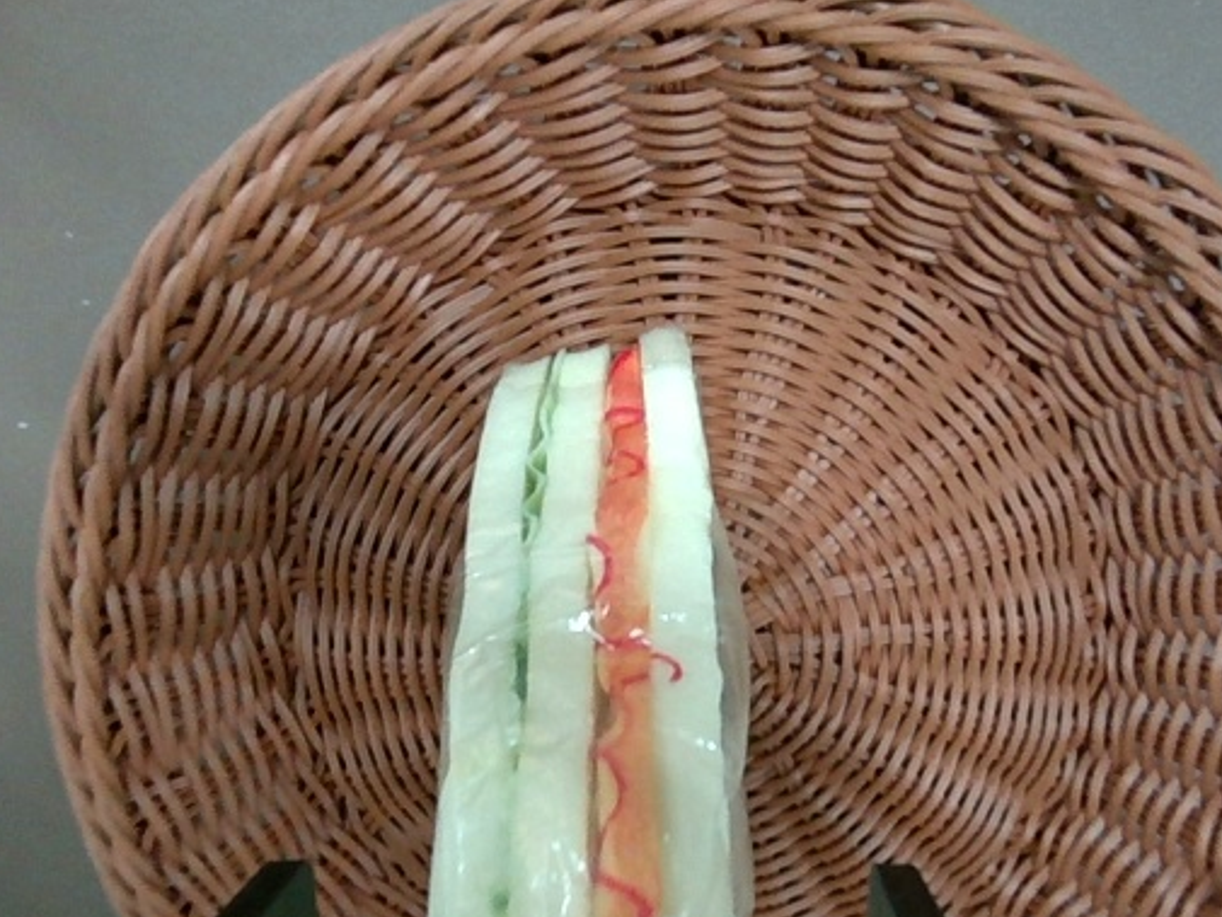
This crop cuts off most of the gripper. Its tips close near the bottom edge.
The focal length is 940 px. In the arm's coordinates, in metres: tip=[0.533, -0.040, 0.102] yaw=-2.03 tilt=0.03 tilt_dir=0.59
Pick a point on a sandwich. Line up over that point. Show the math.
Sandwich: pixel (591, 664)
Going straight down, the gripper lands at: (599, 879)
Offset right in the picture ~ -0.002 m
Offset up in the picture ~ 0.036 m
Picture right, in the arm's axes = (cos(yaw), sin(yaw)) = (cos(-2.03), sin(-2.03)) = (-0.443, -0.896)
Picture up, in the arm's axes = (-sin(yaw), cos(yaw)) = (0.896, -0.443)
Move = offset right * picture right + offset up * picture up = -0.002 * (-0.443, -0.896) + 0.036 * (0.896, -0.443) = (0.033, -0.014) m
New position = tip + move = (0.533, -0.040) + (0.033, -0.014) = (0.566, -0.054) m
Length of the move = sqrt(0.033**2 + (-0.014)**2) = 0.036 m
Lined up before the move (within 0.02 m)? 0.036 >= 0.02, so no
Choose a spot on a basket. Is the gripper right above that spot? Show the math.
Basket: pixel (1024, 473)
Going straight down, the gripper lands at: (599, 879)
Offset right in the picture ~ 0.100 m
Offset up in the picture ~ 0.065 m
Picture right, in the arm's axes = (cos(yaw), sin(yaw)) = (cos(-2.03), sin(-2.03)) = (-0.443, -0.896)
Picture up, in the arm's axes = (-sin(yaw), cos(yaw)) = (0.896, -0.443)
Move = offset right * picture right + offset up * picture up = 0.100 * (-0.443, -0.896) + 0.065 * (0.896, -0.443) = (0.014, -0.118) m
New position = tip + move = (0.533, -0.040) + (0.014, -0.118) = (0.547, -0.158) m
Length of the move = sqrt(0.014**2 + (-0.118)**2) = 0.119 m
Lined up (within 0.02 m)? 0.119 >= 0.02, so no
